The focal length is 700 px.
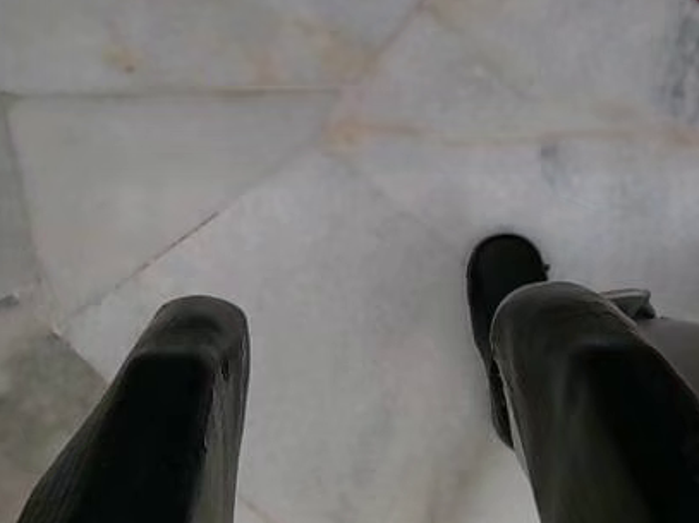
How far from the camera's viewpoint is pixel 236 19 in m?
0.648

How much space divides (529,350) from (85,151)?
66.2cm

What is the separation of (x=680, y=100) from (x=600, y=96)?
0.067m

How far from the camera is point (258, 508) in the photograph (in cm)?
68.0

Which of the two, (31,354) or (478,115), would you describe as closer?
(478,115)

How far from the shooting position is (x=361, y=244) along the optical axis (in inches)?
25.61

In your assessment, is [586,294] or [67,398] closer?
[586,294]

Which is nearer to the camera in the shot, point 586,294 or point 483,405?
point 586,294

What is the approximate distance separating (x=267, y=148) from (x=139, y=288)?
187mm

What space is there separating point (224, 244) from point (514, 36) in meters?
0.324

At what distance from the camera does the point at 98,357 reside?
69.1cm

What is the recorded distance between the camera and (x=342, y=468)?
663mm

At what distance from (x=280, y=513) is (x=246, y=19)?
1.557ft

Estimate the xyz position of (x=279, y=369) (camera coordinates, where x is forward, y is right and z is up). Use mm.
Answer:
(668, -68, -105)

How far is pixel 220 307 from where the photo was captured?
9.5cm

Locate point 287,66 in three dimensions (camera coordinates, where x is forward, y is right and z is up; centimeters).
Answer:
(64.6, -5.7, 18.1)

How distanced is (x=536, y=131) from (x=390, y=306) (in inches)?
8.03

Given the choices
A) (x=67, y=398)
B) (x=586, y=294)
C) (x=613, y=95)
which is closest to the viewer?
(x=586, y=294)

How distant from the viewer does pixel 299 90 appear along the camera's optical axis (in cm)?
64.6

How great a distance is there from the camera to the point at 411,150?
63.8cm

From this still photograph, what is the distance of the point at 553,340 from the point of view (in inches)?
3.33

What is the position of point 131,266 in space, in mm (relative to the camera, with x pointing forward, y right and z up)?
(679, -214, -5)

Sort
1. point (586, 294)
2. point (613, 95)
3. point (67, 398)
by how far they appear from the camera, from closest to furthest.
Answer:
point (586, 294)
point (613, 95)
point (67, 398)
